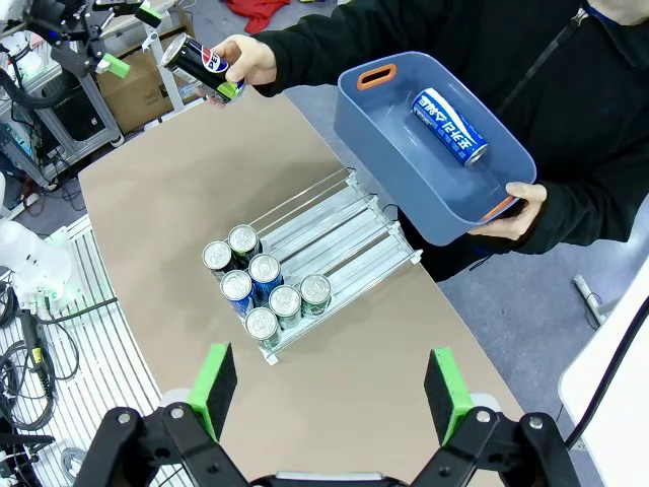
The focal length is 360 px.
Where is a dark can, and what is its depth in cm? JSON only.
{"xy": [244, 242], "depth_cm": 62.2}
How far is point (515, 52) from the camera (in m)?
0.468
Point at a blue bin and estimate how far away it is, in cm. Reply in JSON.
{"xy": [395, 78], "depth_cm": 53.9}
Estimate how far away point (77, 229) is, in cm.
89.4
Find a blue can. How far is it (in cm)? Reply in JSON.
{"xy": [265, 269], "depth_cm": 58.9}
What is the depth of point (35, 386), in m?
0.715
